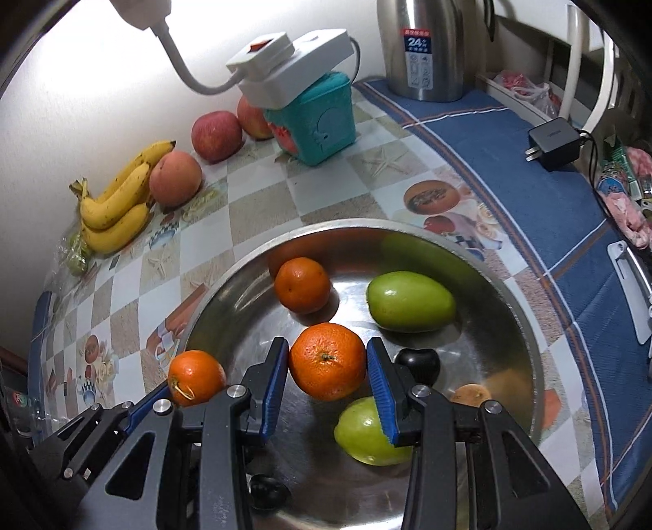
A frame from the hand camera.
<question>At what distance from the camera does the small brown fruit at <469, 394> appear (cm)?</question>
<answer>It's roughly 11.1 cm from the lens.</answer>
<question>closer one? the spot at pixel <298, 172> / the spot at pixel <169, 303></question>
<answer>Closer: the spot at pixel <169, 303></answer>
<question>Tell me the distance from the camera to the spot at pixel <325, 126>. Measure in cm.</question>
<answer>20.7 cm from the camera.</answer>
<question>Of the two, the spot at pixel <472, 330> and the spot at pixel <183, 147>, which one is farther back?</question>
<answer>The farther one is the spot at pixel <183, 147>.</answer>
<question>Check: the spot at pixel <342, 128> nearer than 30 cm to camera? Answer yes or no.</question>
<answer>yes</answer>
<question>The spot at pixel <366, 182> — depth (cm)?</question>
<answer>I'd estimate 21.6 cm.</answer>
<question>Checking: how far is the small brown fruit at <469, 394> from the spot at pixel <342, 128> (cm)?</question>
<answer>Around 25.1 cm.</answer>
